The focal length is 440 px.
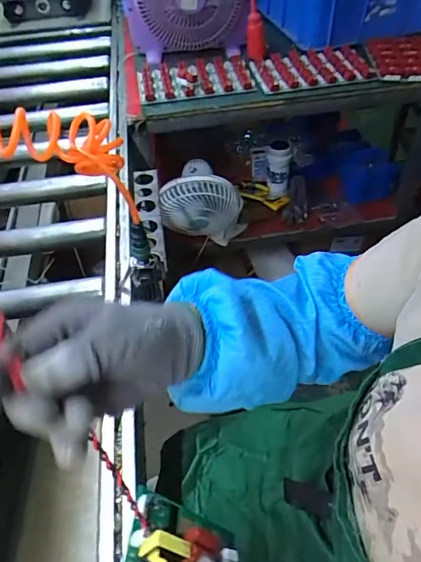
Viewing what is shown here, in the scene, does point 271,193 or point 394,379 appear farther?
point 271,193

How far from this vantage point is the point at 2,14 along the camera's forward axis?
4.426 ft

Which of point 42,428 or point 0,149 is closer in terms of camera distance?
point 42,428

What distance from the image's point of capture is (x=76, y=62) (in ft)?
4.163

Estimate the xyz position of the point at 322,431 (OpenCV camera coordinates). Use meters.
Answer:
(0.141, 0.188, 0.548)

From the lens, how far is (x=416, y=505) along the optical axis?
252 millimetres

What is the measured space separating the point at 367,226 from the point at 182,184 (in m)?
0.598

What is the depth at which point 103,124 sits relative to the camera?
1.830 ft

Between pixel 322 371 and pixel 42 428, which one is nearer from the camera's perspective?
pixel 42 428

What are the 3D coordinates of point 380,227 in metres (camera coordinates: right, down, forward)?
(0.501, -0.157, 1.287)

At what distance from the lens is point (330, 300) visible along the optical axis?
0.382m

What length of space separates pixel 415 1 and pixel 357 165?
1.331 feet

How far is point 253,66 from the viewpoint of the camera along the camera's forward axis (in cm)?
105.2

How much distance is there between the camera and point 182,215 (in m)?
1.058

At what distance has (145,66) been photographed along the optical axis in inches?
41.54

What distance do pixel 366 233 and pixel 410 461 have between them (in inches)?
44.75

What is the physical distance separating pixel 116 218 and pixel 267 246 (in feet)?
2.145

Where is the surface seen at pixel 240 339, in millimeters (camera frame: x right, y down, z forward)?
(22, 42, 316)

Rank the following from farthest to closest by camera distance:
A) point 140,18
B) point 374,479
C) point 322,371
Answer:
point 140,18 > point 322,371 > point 374,479

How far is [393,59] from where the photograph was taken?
3.300 ft

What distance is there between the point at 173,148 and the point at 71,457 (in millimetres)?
1220

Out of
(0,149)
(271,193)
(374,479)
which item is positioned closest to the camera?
(374,479)

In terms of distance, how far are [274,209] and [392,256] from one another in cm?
94.2
